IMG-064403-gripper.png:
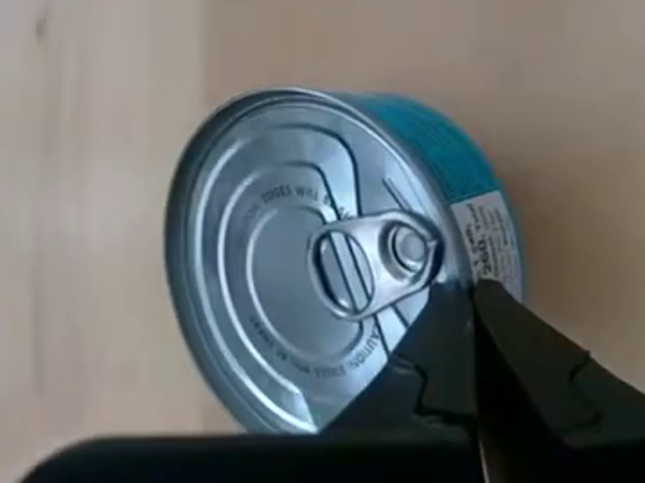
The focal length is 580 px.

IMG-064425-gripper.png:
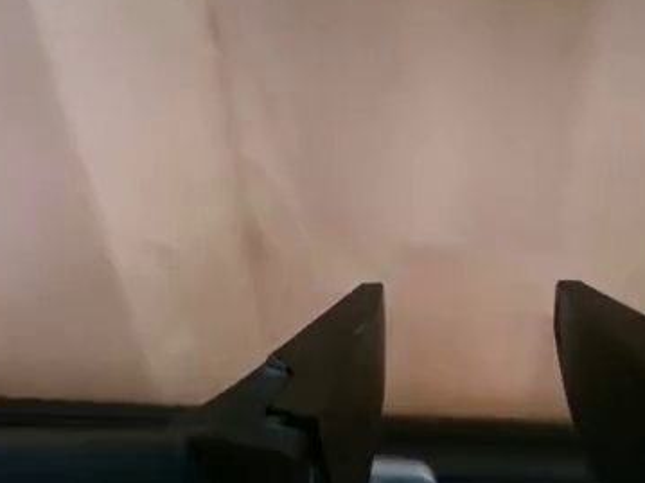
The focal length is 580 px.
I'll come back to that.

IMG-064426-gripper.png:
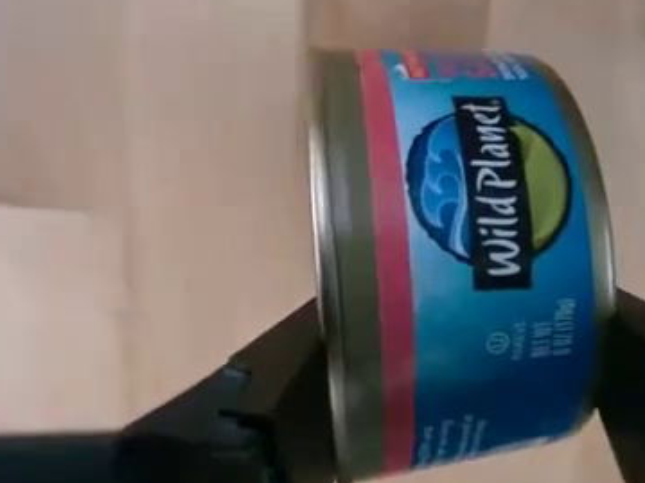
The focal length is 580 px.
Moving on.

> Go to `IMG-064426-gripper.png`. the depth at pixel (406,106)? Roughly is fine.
About 3 inches from the camera.
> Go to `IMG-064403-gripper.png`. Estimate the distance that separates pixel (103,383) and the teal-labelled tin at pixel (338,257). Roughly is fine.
That's roughly 5 inches.
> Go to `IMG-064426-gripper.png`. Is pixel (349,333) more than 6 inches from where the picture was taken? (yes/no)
no
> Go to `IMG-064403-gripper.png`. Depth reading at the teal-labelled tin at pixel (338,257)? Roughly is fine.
5 inches.
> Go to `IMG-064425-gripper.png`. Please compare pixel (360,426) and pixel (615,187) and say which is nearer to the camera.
It looks like pixel (360,426) is nearer.
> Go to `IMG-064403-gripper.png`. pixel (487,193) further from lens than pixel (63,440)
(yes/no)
no
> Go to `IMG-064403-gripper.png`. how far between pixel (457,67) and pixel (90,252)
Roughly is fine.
Roughly 5 inches.
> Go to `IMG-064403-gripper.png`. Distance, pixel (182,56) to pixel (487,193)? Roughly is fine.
It's about 4 inches.
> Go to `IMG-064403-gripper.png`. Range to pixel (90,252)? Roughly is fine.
The camera is 8 inches from pixel (90,252).
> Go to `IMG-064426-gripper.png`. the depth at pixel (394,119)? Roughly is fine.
Approximately 3 inches.
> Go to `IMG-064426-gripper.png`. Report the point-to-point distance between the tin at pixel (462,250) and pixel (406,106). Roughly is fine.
Approximately 1 inch.
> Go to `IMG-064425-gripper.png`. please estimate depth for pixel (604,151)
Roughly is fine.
About 6 inches from the camera.
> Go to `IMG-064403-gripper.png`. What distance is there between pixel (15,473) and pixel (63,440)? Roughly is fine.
About 1 inch, straight-line.
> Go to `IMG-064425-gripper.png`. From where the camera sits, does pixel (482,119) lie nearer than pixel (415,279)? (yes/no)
yes
